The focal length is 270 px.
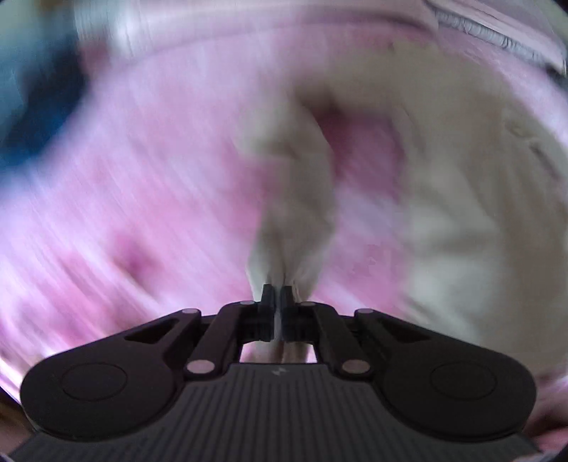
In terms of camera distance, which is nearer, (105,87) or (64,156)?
(64,156)

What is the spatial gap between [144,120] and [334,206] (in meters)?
0.29

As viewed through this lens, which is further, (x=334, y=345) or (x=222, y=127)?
(x=222, y=127)

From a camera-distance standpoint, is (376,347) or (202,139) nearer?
(376,347)

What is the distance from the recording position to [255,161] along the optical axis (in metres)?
0.26

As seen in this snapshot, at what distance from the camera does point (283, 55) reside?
0.37m

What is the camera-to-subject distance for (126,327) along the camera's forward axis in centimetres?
18.8

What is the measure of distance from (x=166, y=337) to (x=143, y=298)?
157mm

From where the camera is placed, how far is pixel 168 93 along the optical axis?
345mm

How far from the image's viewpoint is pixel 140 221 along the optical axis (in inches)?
9.33

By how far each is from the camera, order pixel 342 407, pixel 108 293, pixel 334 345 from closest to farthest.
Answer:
pixel 342 407, pixel 334 345, pixel 108 293

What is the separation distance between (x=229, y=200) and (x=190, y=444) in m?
0.22

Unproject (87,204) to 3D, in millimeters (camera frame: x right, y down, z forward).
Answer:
(-233, -29, 252)

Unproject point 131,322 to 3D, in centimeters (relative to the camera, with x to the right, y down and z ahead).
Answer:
(-12.9, 8.2, 19.0)

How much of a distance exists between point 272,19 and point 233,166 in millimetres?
421

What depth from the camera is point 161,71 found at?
38.3 centimetres

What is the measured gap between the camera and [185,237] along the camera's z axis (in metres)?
0.23

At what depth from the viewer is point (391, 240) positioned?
211mm

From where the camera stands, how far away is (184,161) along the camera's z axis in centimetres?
27.3

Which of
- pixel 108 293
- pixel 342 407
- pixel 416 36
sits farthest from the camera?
pixel 416 36

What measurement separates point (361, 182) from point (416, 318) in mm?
133

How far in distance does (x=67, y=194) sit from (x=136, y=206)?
0.444 feet

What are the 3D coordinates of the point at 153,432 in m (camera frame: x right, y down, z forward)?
(-0.025, 0.040, 0.035)
